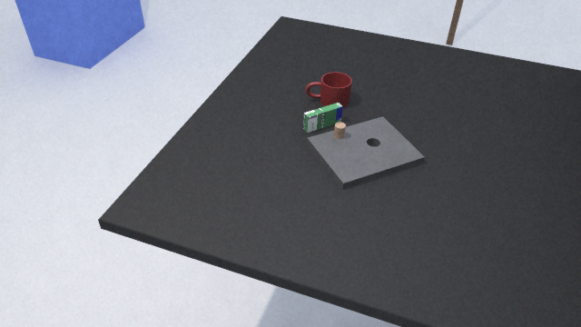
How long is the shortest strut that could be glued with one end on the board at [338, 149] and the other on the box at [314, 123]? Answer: 3.5cm.
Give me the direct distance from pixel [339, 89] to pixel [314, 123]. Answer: 11.8cm.
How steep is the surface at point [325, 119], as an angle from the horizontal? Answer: 90°.
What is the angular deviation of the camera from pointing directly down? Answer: 49°.
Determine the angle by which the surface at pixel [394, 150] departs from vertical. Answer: 90°.
